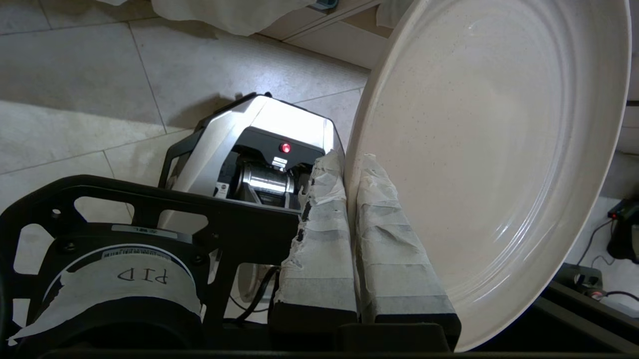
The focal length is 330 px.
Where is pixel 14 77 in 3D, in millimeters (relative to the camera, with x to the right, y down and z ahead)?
(-784, -274, 822)

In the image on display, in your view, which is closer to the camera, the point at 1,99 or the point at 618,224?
the point at 1,99

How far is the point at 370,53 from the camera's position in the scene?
3.139 feet

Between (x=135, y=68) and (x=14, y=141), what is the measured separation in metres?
0.364

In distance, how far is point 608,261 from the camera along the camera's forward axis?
7.743 ft

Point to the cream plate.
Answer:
(491, 164)

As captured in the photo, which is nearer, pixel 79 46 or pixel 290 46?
pixel 79 46

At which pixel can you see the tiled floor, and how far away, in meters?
(75,89), 0.882 meters

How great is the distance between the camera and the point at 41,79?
847 millimetres

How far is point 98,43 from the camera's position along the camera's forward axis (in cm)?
87.8

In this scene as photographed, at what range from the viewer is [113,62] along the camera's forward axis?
0.902 meters

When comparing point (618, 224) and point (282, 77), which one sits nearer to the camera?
point (282, 77)

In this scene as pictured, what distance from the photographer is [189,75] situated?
0.991m

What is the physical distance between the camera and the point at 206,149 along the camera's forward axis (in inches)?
33.13

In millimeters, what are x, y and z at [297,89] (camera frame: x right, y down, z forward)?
(-82, -331, 1135)

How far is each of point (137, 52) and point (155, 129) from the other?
223mm

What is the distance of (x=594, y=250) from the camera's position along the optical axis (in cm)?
225.7

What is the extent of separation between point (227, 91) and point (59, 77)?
0.441m

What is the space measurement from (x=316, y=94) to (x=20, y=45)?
0.823m
